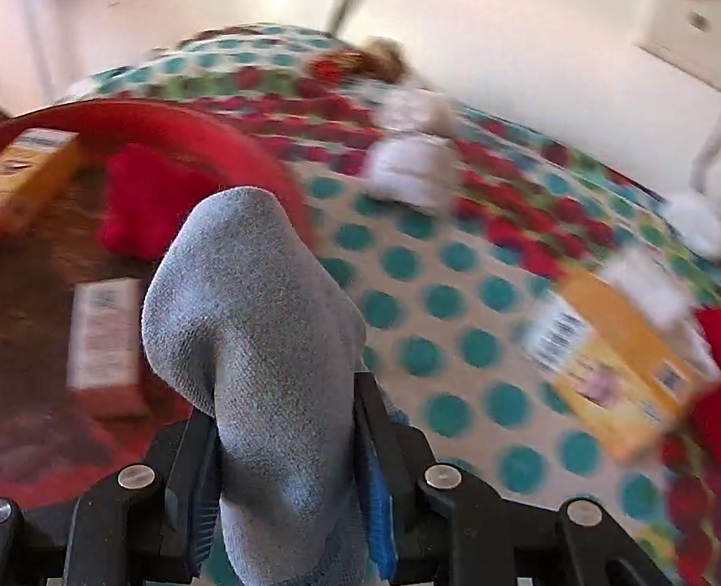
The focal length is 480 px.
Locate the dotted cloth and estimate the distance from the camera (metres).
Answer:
(484, 351), 0.247 metres

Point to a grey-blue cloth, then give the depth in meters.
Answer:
(266, 351), 0.091 meters

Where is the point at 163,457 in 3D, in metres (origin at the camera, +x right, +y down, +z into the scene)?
(-0.037, 0.032, 0.082)

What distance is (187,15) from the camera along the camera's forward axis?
0.545 meters

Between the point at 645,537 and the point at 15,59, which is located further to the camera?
the point at 15,59

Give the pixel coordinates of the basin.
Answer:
(258, 156)

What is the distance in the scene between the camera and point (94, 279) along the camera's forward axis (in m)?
0.247

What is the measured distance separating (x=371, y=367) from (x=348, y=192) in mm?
135

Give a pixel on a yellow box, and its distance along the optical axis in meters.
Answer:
[617,367], 0.191 meters

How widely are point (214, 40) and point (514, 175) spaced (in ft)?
1.048

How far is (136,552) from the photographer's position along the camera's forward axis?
0.204 feet

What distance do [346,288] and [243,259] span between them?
0.556ft

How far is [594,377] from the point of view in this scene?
0.675 ft

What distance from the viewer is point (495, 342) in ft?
0.827

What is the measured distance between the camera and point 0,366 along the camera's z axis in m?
0.200

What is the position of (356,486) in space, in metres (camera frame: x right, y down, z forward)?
(0.000, 0.042, 0.098)

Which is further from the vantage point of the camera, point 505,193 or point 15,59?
point 15,59

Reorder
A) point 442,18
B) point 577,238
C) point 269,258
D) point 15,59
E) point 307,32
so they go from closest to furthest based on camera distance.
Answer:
1. point 269,258
2. point 577,238
3. point 442,18
4. point 307,32
5. point 15,59

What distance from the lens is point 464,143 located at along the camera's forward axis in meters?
0.373

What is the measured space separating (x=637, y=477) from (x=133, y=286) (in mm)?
271

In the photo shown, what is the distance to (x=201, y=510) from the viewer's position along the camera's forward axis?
77 mm
